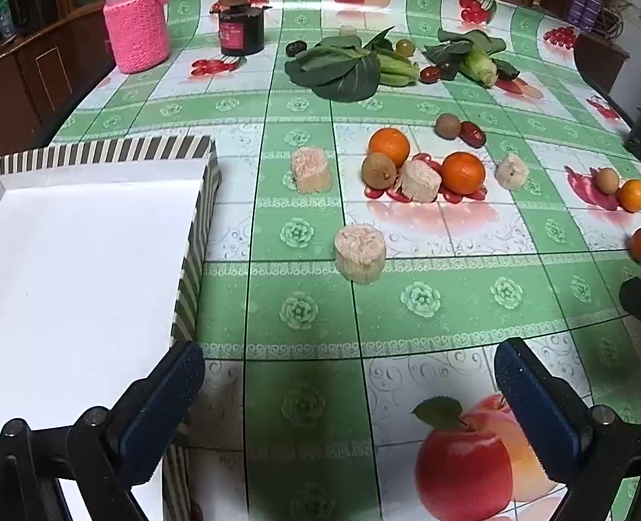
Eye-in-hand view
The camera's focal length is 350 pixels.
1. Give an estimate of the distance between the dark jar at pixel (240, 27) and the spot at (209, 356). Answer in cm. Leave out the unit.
36.3
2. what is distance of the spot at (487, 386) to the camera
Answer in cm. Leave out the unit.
15.8
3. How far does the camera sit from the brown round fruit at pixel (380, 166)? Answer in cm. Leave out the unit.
22.2
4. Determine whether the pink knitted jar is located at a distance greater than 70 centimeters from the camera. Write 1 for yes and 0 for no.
0
